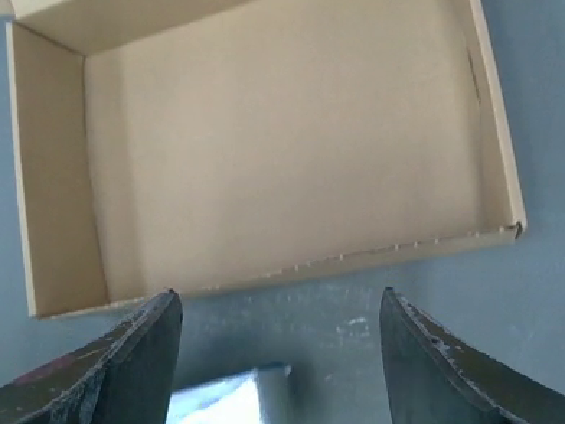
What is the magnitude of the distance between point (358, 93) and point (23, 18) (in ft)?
0.673

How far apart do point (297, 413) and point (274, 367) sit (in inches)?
1.18

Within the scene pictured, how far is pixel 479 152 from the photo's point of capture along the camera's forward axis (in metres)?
0.303

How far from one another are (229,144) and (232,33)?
2.83 inches

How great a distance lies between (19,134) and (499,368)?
31.1 centimetres

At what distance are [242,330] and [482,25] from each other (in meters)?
0.208

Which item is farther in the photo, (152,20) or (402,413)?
(152,20)

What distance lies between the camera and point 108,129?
1.255ft

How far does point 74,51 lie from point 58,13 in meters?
0.043

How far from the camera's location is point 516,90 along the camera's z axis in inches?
11.86

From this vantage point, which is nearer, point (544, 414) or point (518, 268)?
point (544, 414)

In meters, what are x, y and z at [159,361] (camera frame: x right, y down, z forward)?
(-0.027, 0.033, 0.123)

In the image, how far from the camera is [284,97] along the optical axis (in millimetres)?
343

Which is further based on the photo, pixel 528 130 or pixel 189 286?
pixel 189 286

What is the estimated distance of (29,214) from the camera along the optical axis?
0.323 m

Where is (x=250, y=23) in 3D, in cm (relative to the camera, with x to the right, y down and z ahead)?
(-2.0, -11.8, 35.7)

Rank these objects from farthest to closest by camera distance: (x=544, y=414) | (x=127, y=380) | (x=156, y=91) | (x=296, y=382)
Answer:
(x=156, y=91) > (x=296, y=382) > (x=127, y=380) > (x=544, y=414)

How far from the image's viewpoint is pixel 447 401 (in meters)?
0.087

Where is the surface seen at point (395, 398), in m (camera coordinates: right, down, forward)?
(0.025, 0.042, 0.125)

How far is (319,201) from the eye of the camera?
0.327m

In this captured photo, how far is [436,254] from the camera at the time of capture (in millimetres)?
295

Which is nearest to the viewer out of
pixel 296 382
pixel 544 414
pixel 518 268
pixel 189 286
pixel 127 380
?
pixel 544 414

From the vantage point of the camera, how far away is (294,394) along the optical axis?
1.050 feet
